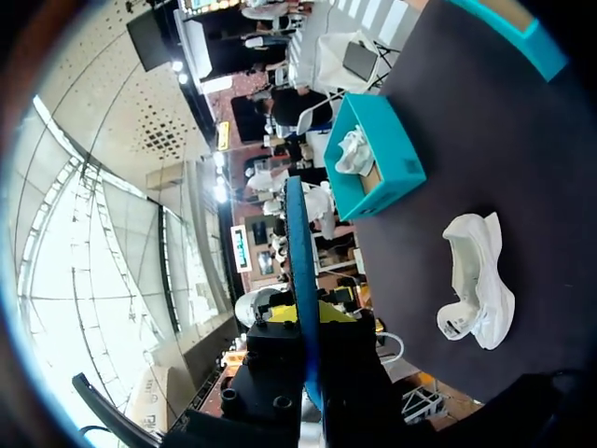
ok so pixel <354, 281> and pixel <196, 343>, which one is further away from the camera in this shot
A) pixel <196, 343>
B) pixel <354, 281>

A

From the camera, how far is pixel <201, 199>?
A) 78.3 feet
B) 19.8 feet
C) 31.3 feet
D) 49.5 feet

B

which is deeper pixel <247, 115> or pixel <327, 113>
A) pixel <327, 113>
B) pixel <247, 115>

B

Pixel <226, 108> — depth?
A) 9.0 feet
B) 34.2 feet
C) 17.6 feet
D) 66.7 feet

C

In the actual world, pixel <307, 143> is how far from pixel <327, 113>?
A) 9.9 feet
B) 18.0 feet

A

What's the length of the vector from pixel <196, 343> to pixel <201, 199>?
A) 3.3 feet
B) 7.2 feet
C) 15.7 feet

C

